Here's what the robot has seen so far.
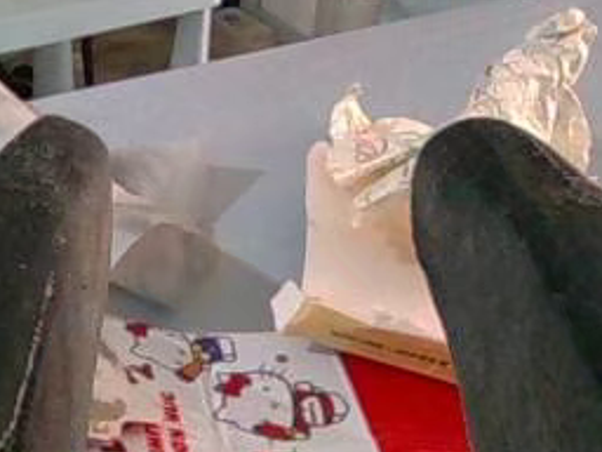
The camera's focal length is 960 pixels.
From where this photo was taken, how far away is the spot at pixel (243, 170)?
around 38.6 cm

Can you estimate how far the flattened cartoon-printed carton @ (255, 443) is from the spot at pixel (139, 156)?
around 15.6 cm

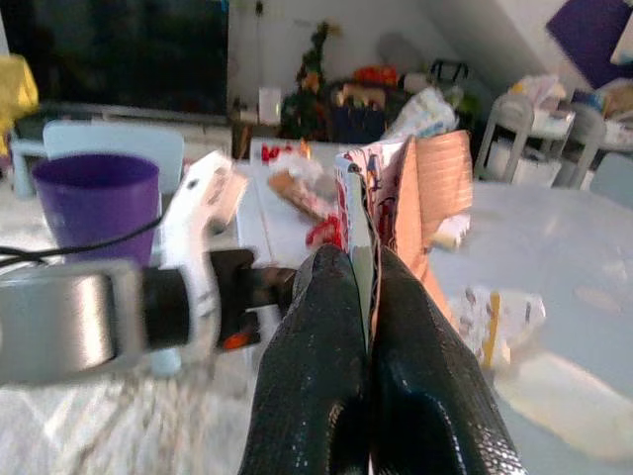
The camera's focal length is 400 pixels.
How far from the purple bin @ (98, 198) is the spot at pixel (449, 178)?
around 89.8 cm

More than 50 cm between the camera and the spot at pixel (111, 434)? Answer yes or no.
yes

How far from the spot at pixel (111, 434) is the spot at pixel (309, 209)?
around 88.3 cm

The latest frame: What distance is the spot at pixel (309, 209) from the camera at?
around 50.8 cm

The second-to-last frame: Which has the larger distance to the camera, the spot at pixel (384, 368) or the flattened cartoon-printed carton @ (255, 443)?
the spot at pixel (384, 368)

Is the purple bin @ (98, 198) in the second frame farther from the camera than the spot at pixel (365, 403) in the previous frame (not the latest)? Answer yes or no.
yes

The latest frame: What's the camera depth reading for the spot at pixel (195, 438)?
around 102.3 cm

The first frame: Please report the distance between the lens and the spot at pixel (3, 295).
around 6.5 cm

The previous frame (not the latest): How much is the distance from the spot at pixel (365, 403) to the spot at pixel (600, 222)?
around 20.8 cm

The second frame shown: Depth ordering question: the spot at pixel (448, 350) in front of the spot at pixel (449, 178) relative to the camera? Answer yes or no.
yes

